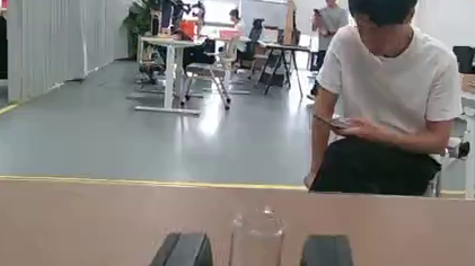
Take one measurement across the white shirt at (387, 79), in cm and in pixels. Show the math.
Physical size ≈ 47.2 cm
Endpoints: (318, 77), (459, 82)
Apparent size = √((459 − 318)² + (82 − 77)²) = 141 px
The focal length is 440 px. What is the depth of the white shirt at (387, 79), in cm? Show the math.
Depth = focal length × physical size / apparent size = 440 × 47.2 / 141 = 147.3 cm
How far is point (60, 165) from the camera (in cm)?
273.9
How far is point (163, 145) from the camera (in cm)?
334.7
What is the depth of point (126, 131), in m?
3.62
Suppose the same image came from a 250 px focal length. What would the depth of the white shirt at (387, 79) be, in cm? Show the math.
Depth = focal length × physical size / apparent size = 250 × 47.2 / 141 = 83.7 cm
